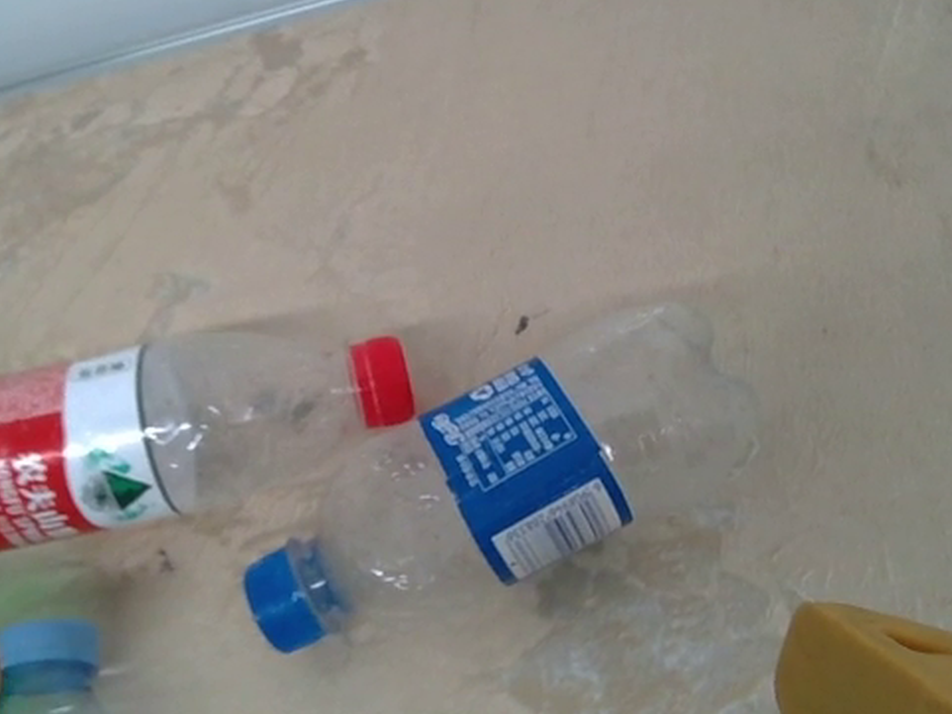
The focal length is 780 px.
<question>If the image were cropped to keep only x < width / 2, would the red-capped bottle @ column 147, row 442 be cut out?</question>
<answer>no</answer>
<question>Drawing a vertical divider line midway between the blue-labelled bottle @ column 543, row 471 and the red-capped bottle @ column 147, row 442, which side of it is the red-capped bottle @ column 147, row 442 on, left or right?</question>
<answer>left</answer>
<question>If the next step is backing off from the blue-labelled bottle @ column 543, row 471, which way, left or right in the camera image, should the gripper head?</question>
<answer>left</answer>
